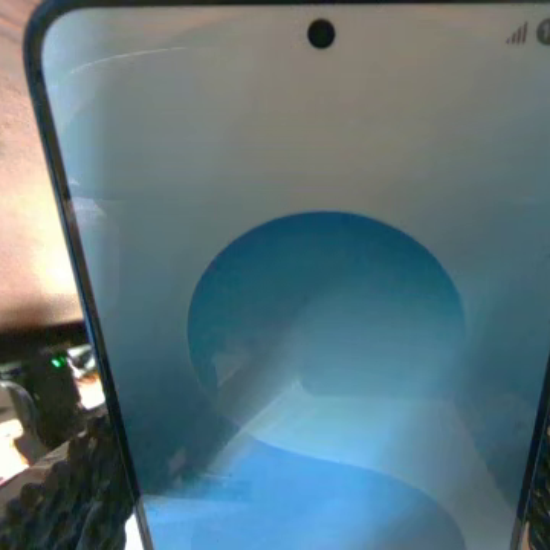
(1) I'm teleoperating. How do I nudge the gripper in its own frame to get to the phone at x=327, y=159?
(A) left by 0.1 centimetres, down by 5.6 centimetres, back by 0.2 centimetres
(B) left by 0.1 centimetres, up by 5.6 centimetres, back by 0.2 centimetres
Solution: (B)
